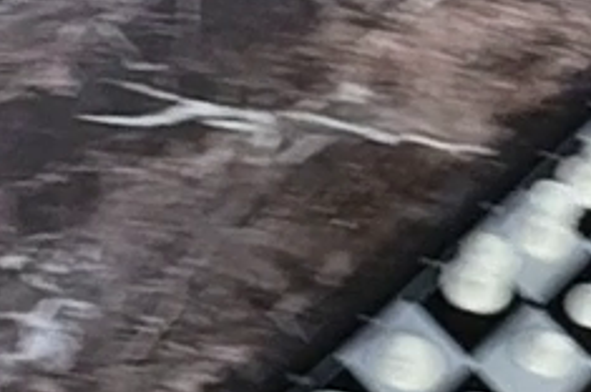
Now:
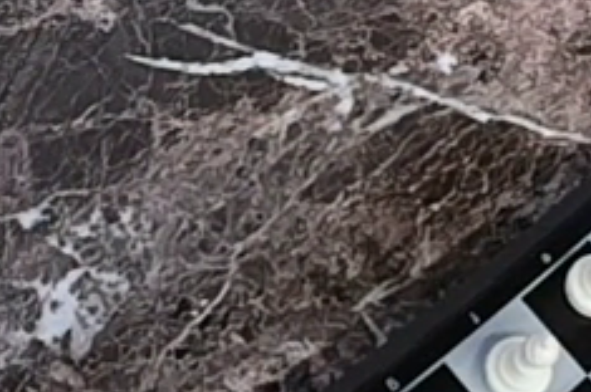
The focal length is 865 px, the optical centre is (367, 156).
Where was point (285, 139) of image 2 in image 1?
[217, 176]
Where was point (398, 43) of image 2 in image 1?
[313, 80]
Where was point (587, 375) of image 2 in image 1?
[472, 365]
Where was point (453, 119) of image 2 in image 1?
[361, 143]
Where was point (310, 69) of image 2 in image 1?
[237, 112]
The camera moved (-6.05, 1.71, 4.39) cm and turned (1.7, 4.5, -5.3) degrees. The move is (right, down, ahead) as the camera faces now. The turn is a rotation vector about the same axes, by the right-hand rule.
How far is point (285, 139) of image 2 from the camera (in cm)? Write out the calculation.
Same point in image 1: (217, 176)
Lens distortion: small
Corrected for the turn = (217, 176) rotated by (-1.7, -4.5, 5.3) degrees = (143, 185)
Shift in x = 143 - 285 = -142 px
Pixels from centre = 143 - 367 = -224 px
Depth = (focal length · move right - pixels from centre · move ahead) / shift = (865 · (-6.05) - (-224) · 4.39) / (-142) = (-5233.25 - (-983.36)) / (-142) = -4249.89 / (-142) = 29.9 cm
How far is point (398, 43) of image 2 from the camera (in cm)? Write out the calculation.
Same point in image 1: (313, 80)
Lens distortion: small
Corrected for the turn = (313, 80) rotated by (-1.7, -4.5, 5.3) degrees = (251, 97)
Shift in x = 251 - 398 = -147 px
Pixels from centre = 251 - 367 = -116 px
Depth = (focal length · move right - pixels from centre · move ahead) / shift = (865 · (-6.05) - (-116) · 4.39) / (-147) = (-5233.25 - (-509.24)) / (-147) = -4724.01 / (-147) = 32.1 cm
